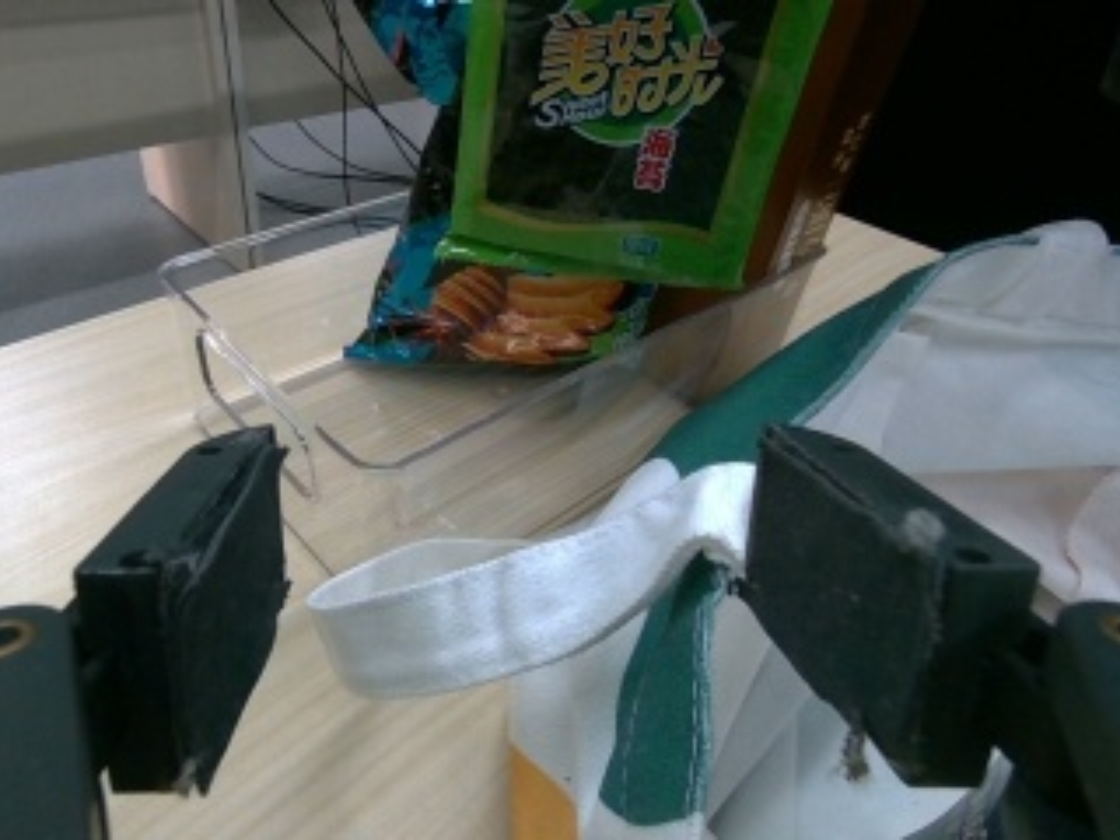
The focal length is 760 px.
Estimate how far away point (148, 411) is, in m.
0.35
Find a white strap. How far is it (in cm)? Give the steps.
Position in the image: (460, 610)
Endpoints: (532, 542), (562, 657)
Span in pixels = sqrt((562 - 532)**2 + (657 - 542)**2) = 119 px
Real span ~ 2.3 cm
Distance = focal length * real span / span in pixels = 760 * 2.3 / 119 = 14.7 cm
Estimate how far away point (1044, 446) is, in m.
0.26
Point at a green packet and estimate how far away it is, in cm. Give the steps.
Position in the image: (631, 96)
Endpoints: (466, 114), (783, 146)
Span in pixels = sqrt((783 - 466)**2 + (146 - 114)**2) = 319 px
Real span ~ 11.4 cm
Distance = focal length * real span / span in pixels = 760 * 11.4 / 319 = 27.2 cm
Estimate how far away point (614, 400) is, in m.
0.30
